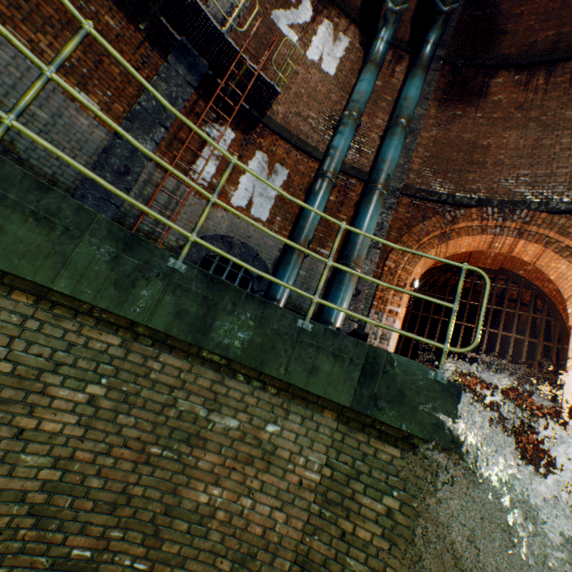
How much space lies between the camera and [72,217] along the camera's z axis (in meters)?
2.25

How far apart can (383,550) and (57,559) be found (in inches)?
115

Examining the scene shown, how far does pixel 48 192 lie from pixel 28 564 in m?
3.00

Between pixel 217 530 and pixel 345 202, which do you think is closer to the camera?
pixel 217 530

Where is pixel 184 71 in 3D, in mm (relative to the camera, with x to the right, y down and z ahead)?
(-2106, -4462, 5938)

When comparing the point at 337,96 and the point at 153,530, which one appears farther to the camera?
the point at 337,96

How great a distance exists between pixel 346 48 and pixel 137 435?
10.8 m

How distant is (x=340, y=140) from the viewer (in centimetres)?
716

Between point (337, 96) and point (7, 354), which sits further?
point (337, 96)

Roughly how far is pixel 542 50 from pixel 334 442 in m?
11.9

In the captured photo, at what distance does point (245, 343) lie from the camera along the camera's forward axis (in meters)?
2.89

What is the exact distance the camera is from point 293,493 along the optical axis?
9.76ft

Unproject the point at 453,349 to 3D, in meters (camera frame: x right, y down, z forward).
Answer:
(1.72, 0.65, 2.93)

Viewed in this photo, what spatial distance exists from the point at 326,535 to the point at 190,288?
281 centimetres

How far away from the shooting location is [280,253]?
6.86m

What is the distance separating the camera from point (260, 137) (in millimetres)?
7117

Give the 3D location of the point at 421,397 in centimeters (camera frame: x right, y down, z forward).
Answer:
(136, 112, 287)

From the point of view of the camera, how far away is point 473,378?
17.9 m

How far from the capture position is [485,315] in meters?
11.9

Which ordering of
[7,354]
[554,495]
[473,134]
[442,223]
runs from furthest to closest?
[473,134], [442,223], [554,495], [7,354]

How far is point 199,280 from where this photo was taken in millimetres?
2799

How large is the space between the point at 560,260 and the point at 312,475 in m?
6.71

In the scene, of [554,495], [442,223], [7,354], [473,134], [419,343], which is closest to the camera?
[7,354]
